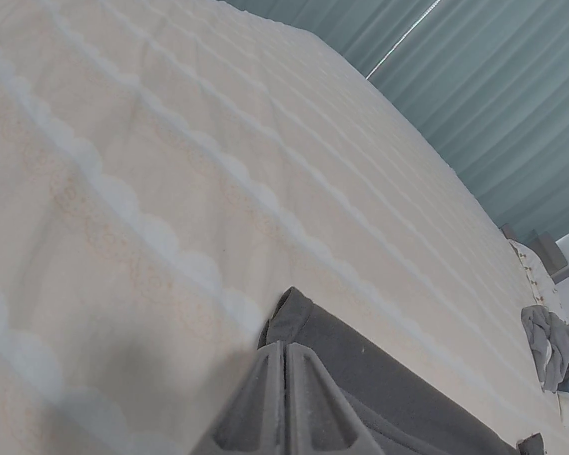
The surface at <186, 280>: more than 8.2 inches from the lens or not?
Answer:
No
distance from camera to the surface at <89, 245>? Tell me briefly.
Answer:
Close to 4 inches.
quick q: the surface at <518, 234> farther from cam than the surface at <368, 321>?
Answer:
Yes
